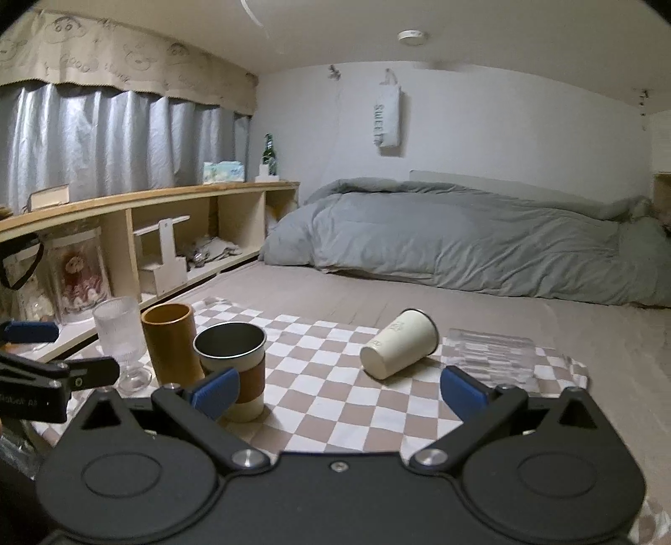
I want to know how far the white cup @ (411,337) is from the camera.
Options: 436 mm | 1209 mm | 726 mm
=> 436 mm
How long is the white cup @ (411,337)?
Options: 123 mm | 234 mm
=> 123 mm
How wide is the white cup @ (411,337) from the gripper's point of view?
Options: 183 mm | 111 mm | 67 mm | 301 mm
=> 67 mm
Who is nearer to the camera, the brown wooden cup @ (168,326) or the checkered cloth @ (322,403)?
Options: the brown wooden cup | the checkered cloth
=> the brown wooden cup
